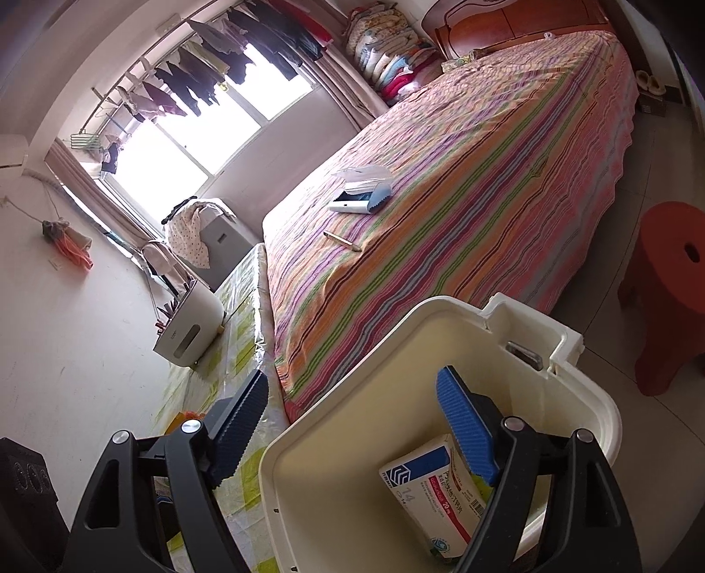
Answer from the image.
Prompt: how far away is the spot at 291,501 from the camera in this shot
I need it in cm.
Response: Approx. 17.5 centimeters.

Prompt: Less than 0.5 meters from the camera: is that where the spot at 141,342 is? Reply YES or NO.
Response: NO.

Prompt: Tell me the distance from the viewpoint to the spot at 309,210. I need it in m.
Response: Approx. 0.729 meters.

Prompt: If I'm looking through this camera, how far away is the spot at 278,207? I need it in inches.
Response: Approx. 53.8 inches.

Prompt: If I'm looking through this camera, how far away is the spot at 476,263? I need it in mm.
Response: Approx. 356 millimeters.

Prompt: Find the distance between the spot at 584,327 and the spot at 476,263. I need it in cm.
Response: Approx. 37.8 centimeters.

